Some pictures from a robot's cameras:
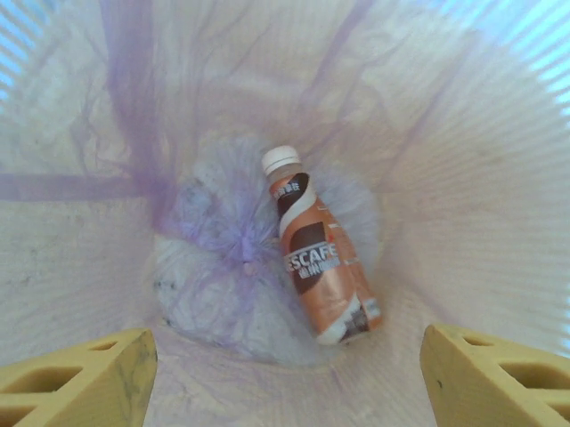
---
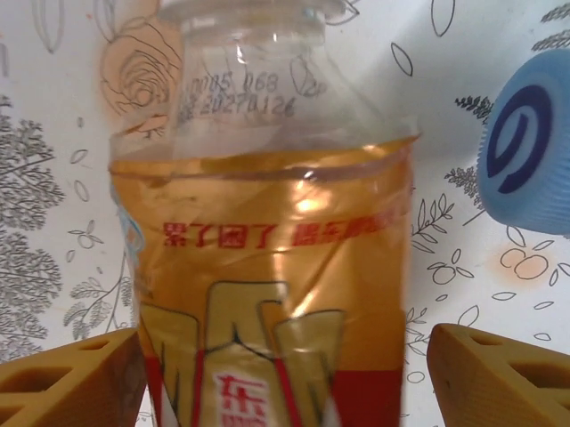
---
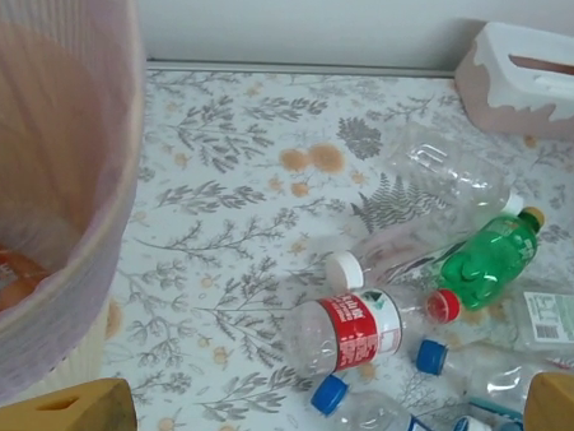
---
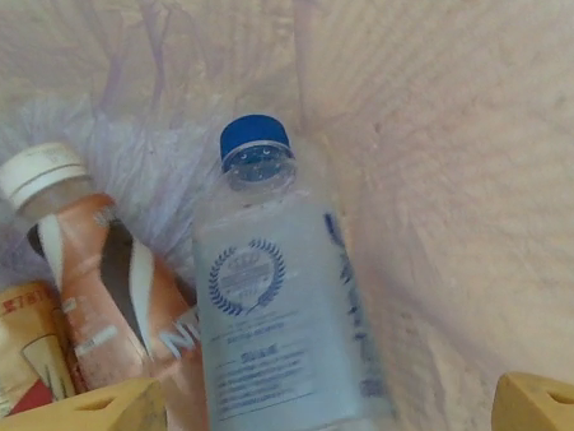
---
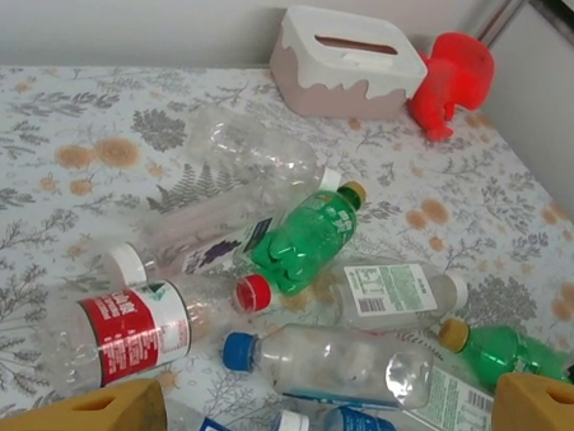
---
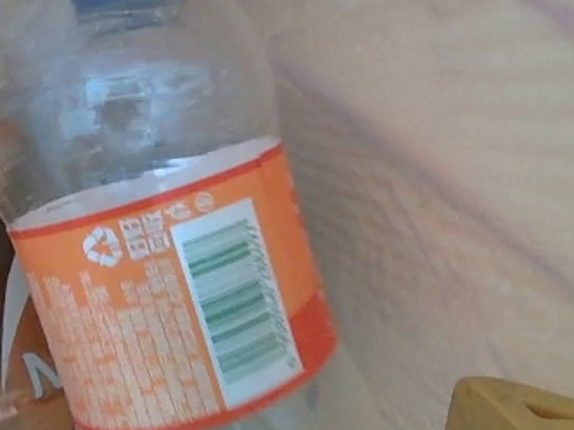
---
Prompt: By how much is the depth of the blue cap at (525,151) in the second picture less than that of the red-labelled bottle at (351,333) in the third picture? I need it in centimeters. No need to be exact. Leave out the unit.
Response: 35

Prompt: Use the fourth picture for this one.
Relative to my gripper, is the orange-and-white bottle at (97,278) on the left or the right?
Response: left

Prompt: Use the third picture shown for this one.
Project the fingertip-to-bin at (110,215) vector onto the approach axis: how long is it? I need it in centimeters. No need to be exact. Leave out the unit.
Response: 6

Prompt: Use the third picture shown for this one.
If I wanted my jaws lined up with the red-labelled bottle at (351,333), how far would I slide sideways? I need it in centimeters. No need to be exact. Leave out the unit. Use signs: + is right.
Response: 2

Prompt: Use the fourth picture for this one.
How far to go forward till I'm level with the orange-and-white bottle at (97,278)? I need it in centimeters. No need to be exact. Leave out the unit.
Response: 9

